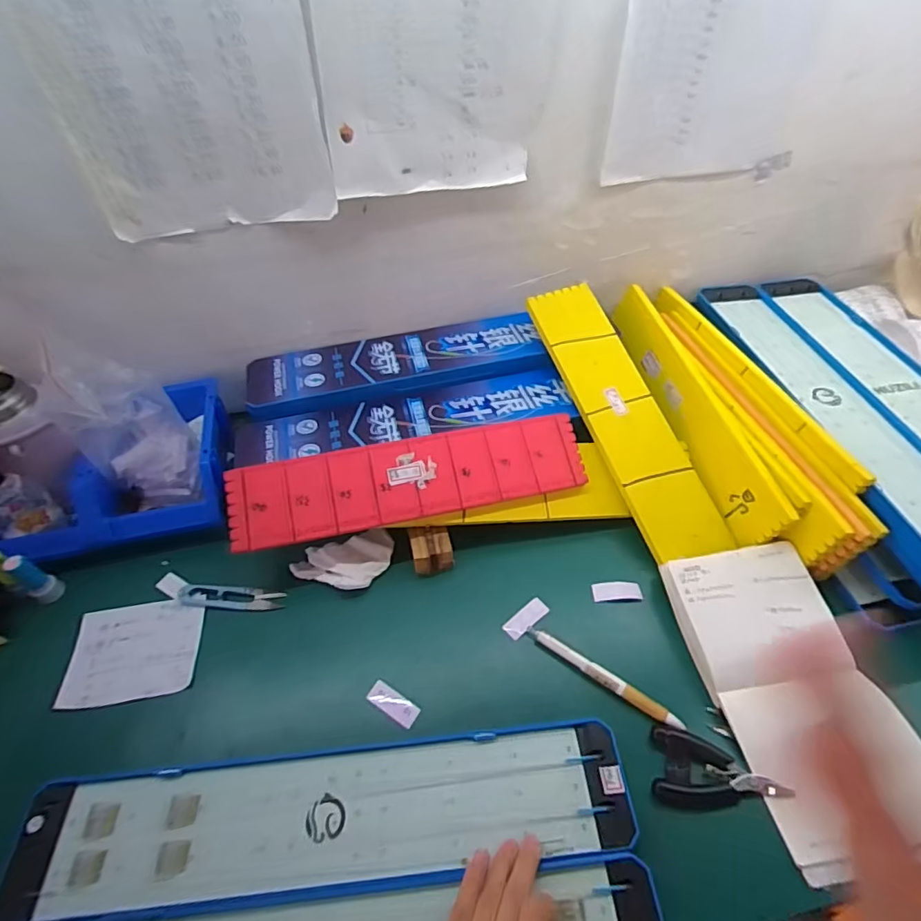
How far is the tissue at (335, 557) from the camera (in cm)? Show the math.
Edge pixels: (290, 571), (394, 544)
Actual size across the view: about 10.7 cm
Size in the image = sqrt((394 - 290)^2 + (571 - 544)^2) = 107 px
Focal length: about 530 px
Distance = focal length * actual size / size in the image = 530 * 10.7 / 107 = 53.0 cm
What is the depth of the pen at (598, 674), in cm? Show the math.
Edge pixels: (530, 630), (684, 730)
Actual size across the view: about 15.8 cm
Size in the image = sqrt((684 - 530)^2 + (730 - 630)^2) = 184 px
Distance = focal length * actual size / size in the image = 530 * 15.8 / 184 = 45.5 cm
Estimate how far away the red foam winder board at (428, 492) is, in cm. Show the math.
Edge pixels: (227, 513), (579, 450)
Actual size across the view: about 35.1 cm
Size in the image = sqrt((579 - 227)^2 + (513 - 450)^2) = 358 px
Distance = focal length * actual size / size in the image = 530 * 35.1 / 358 = 52.0 cm
